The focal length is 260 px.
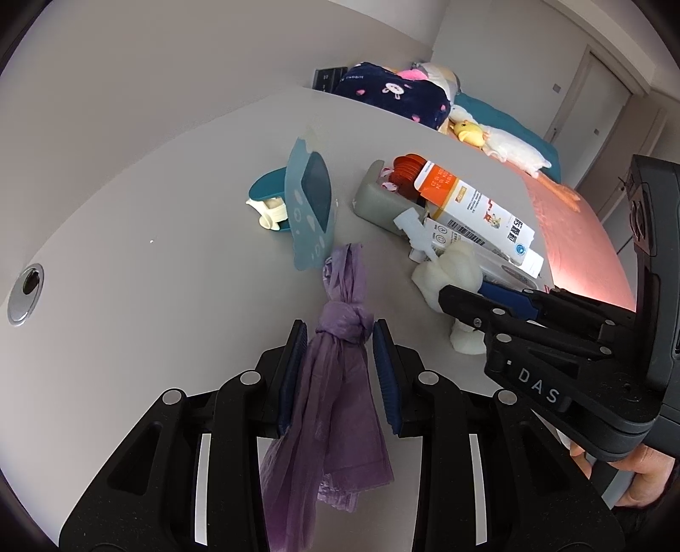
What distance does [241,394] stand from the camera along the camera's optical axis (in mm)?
68

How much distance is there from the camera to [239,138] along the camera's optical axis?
273mm

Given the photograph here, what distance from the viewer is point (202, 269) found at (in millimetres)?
158

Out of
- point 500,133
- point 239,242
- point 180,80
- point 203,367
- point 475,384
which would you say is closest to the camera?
point 203,367

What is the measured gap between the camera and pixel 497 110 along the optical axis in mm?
1466

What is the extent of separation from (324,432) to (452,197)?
195 millimetres

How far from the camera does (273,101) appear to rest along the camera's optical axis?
1.227 ft

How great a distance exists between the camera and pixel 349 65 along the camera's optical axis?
23.08 inches

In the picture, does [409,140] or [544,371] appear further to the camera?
[409,140]

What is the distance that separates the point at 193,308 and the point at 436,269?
0.504 feet

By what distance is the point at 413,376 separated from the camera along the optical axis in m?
0.082

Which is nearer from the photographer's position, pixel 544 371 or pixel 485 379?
pixel 544 371

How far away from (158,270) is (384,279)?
16.1 cm

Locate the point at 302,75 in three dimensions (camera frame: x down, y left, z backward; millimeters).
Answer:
(-406, 81, -434)

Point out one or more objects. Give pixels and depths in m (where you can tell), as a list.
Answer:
- plain pale wall (170, 77): 0.189 m
- grey table (128, 263): 0.145 m
- crinkly purple plastic bag (340, 374)

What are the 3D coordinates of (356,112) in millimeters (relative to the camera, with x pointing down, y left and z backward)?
(-274, -26, -397)

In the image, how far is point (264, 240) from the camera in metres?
0.184

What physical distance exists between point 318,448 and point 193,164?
272 mm
